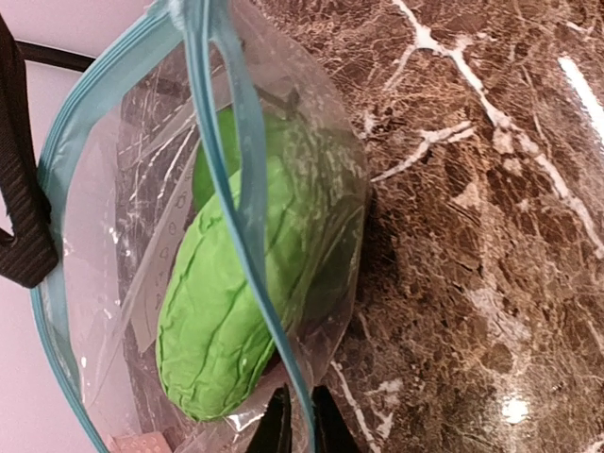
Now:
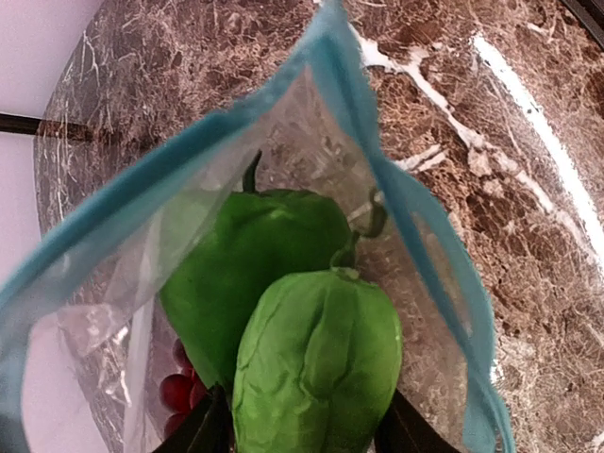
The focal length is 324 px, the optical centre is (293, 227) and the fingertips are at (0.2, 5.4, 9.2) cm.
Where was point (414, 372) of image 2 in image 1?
[413, 330]
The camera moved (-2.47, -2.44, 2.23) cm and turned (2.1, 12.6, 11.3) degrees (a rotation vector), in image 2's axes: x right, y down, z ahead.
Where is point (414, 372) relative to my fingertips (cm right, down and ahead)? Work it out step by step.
Same point in image 1: (413, 330)
Lens distortion: significant, but it mostly cancels in the depth
Corrected for the turn = (413, 330) rotated by (-2.1, -12.6, -11.3) degrees = (356, 319)
Disparity in x = 356 − 414 = -58 px
Pixels from centre = 356 − 293 = 63 px
Depth = (focal length × move right − pixels from centre × move ahead) / disparity = (324 × (-2.47) − 63 × 2.23) / (-58) = (-800.28 − 140.49) / (-58) = -940.77 / (-58) = 16.2 cm
Right of the camera ≈ 6.8 cm
Down from the camera ≈ 8.2 cm
Offset = (right, down, depth) − fingertips = (6.8, 8.2, 16.2) − (0.2, 5.4, 9.2) = (6.6, 2.8, 7.0) cm
Between the fingers? no
